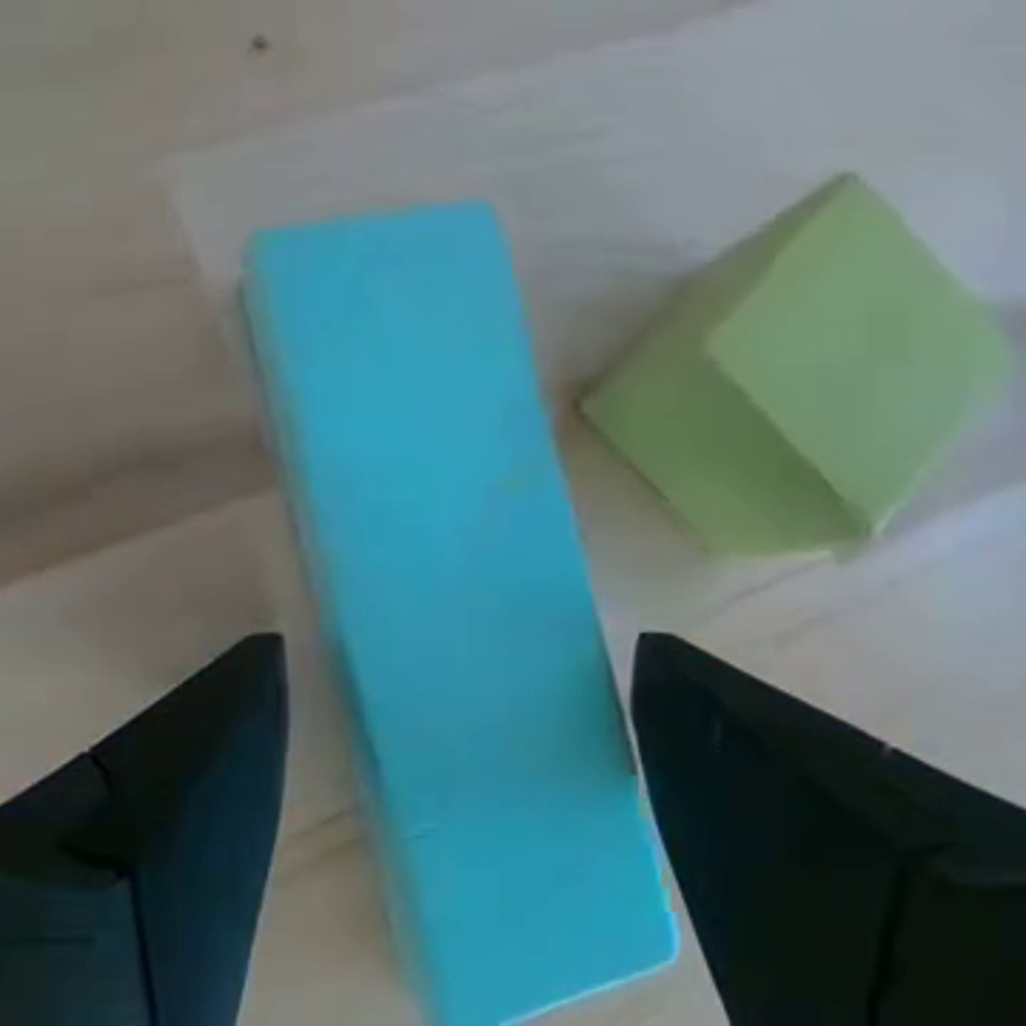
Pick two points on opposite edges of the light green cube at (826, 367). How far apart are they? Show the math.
Physical span ≈ 4.0 cm
Edges: (674, 510), (938, 263)
Span in the image = √((938 − 674)² + (510 − 263)²) = 362 px
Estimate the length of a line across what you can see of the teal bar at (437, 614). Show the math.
Physical span ≈ 2.8 cm
Edges: (332, 642), (589, 576)
Span in the image = √((589 − 332)² + (642 − 576)²) = 265 px
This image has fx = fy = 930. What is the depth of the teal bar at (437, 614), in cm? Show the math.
Distance = focal length × physical span / span in the image = 930 × 2.8 / 265 = 9.8 cm
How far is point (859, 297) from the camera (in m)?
0.096
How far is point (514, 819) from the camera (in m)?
0.093
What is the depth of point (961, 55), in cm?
14.3
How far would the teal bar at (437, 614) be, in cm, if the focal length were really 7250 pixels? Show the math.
Distance = focal length × physical span / span in the image = 7250 × 2.8 / 265 = 76.6 cm
